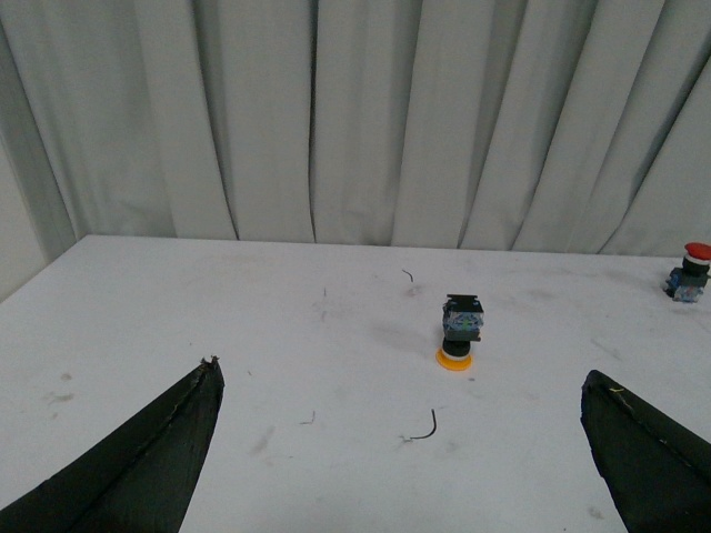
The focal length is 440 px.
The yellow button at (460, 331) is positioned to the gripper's right.
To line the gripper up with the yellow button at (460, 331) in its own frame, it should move 9.7 centimeters to the right and 20.5 centimeters down.
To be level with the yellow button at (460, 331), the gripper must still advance 28.0 centimeters.
